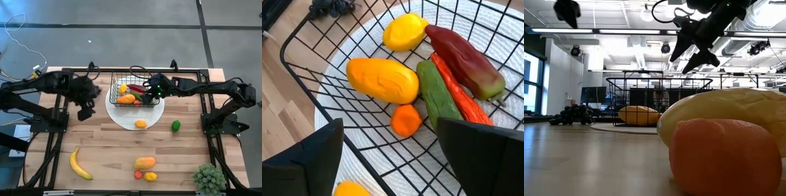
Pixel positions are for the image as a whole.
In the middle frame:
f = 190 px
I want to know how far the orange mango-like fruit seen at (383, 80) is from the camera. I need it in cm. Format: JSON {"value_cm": 24.5}
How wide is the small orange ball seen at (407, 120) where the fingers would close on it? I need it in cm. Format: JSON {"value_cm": 4.1}
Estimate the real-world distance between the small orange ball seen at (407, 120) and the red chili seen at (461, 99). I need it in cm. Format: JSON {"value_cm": 7.1}
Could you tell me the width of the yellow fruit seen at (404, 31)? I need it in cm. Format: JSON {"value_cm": 5.5}
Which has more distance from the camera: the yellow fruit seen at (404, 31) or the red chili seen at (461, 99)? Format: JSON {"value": "yellow fruit"}
